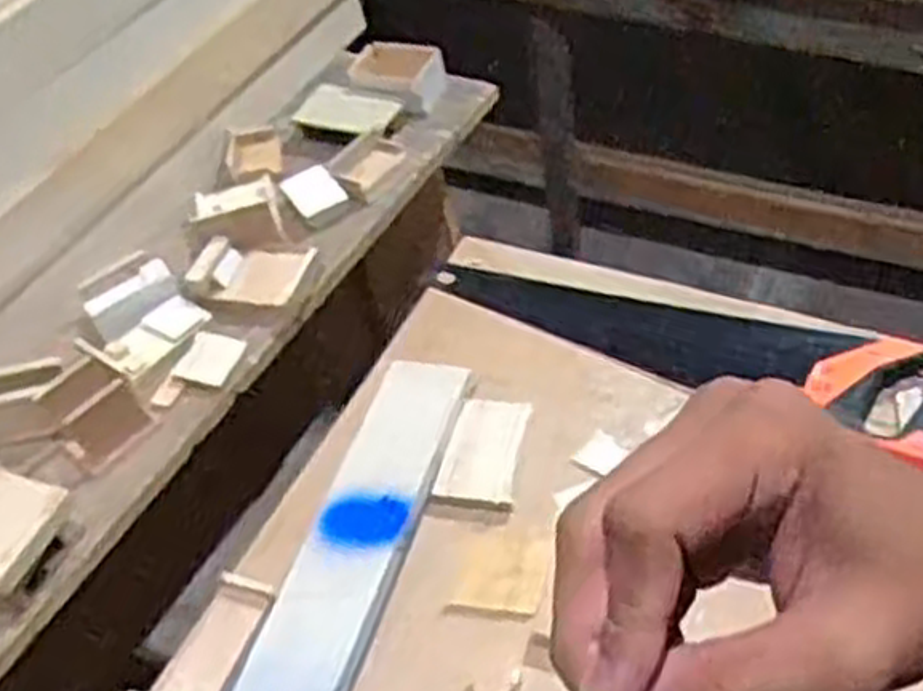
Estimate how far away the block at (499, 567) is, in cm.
85.4
